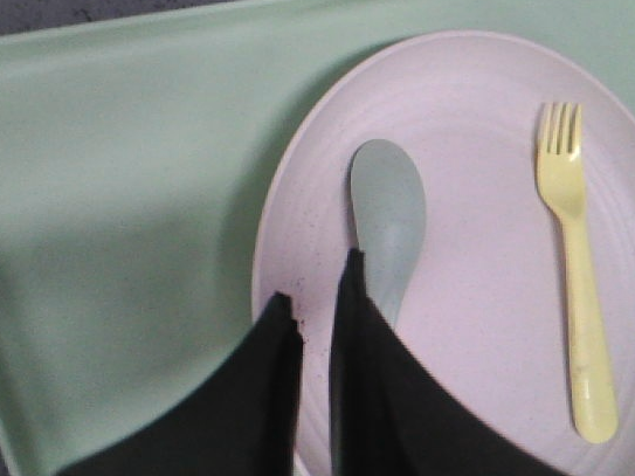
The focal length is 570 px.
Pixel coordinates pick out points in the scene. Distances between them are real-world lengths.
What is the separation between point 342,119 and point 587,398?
172 millimetres

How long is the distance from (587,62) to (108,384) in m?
0.29

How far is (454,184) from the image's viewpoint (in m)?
0.26

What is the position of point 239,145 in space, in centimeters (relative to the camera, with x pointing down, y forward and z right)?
(-3.7, 22.9, -3.1)

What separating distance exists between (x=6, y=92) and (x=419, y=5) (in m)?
0.18

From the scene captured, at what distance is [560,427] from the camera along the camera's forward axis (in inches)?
10.80

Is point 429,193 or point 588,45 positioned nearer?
point 429,193

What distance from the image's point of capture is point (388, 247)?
0.23 m

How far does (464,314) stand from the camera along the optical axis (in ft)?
0.85

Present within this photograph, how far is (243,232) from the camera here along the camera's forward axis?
0.743 feet

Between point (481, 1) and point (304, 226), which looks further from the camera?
point (481, 1)

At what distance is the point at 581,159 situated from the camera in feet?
0.96

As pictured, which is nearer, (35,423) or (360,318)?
(360,318)

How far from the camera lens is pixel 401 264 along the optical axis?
0.24 m

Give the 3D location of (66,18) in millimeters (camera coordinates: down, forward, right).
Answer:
(-81, 212, -93)

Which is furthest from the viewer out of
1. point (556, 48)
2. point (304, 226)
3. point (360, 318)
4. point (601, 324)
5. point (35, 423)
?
point (556, 48)

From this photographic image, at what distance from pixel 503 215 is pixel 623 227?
0.07 meters

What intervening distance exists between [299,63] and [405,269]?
9.8cm

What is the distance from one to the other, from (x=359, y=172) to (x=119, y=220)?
9.4 cm

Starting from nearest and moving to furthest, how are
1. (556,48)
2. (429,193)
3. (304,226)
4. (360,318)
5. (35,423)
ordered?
(360,318) < (35,423) < (304,226) < (429,193) < (556,48)

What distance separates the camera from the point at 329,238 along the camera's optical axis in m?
0.23

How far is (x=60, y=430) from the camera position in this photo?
19.8cm

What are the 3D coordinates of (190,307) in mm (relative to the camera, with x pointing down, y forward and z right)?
(25, 216, -47)
